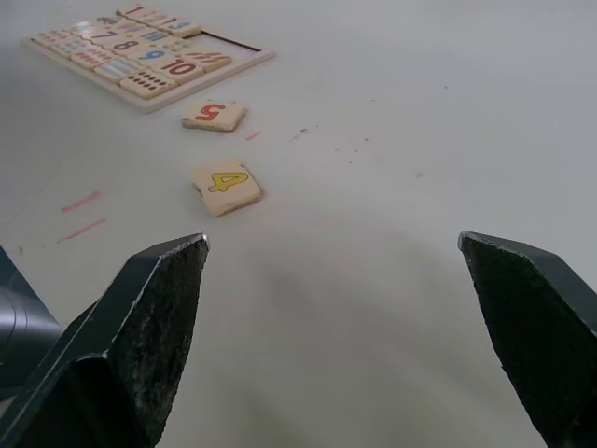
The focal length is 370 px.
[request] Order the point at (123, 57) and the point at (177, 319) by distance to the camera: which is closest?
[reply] point at (177, 319)
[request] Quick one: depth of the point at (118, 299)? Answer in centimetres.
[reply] 6.3
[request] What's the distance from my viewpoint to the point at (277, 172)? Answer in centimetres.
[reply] 19.3
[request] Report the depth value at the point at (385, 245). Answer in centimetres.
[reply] 15.4
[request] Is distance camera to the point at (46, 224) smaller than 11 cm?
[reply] no
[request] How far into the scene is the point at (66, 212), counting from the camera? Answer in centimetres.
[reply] 17.4
